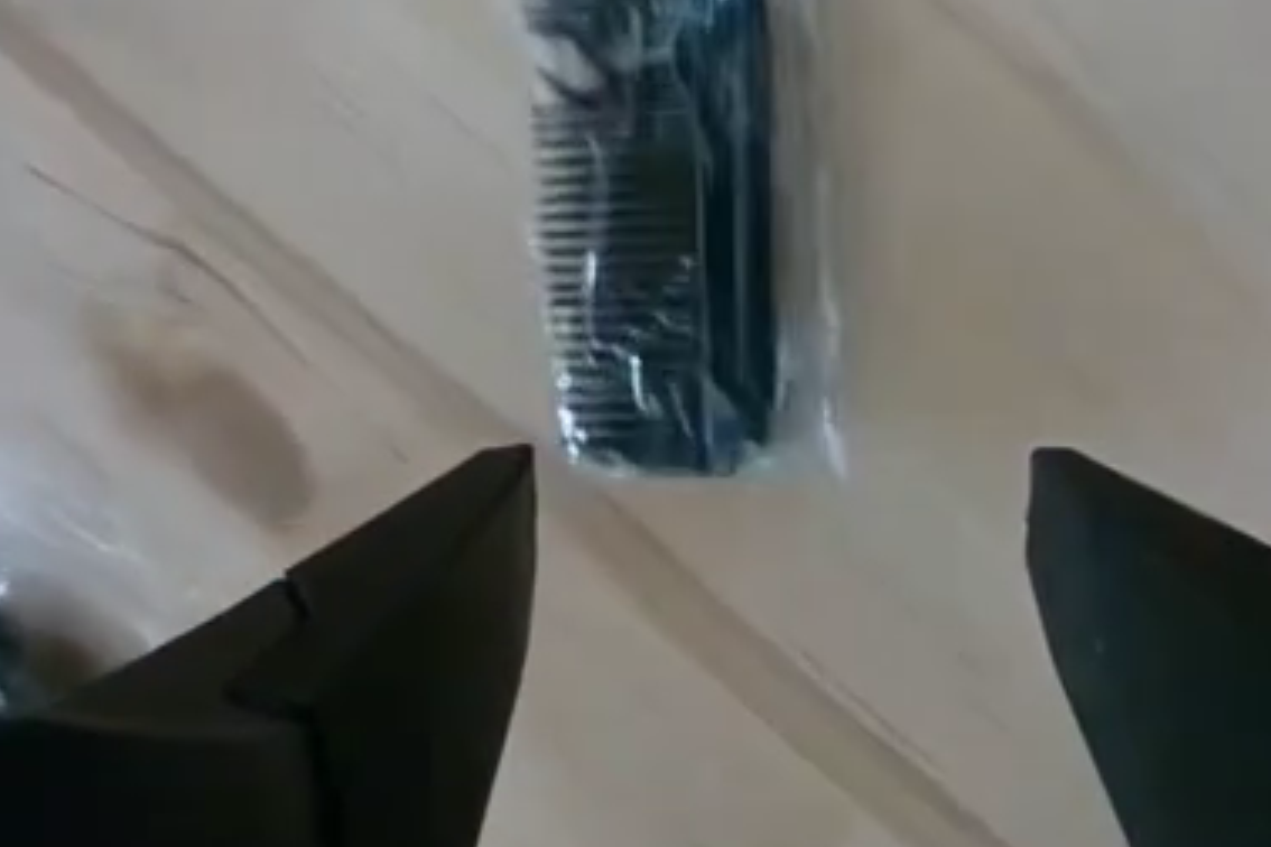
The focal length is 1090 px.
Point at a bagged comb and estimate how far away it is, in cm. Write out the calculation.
Position in the image: (670, 109)
Opposite edges: (536, 98), (795, 80)
Size in pixels = sqrt((795 - 536)**2 + (98 - 80)**2) = 260 px
True size ~ 3.4 cm
Distance from the camera = focal length * true size / size in pixels = 1090 * 3.4 / 260 = 14.3 cm
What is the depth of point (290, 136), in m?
0.150
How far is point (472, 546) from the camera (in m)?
0.082
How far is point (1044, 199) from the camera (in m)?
0.139
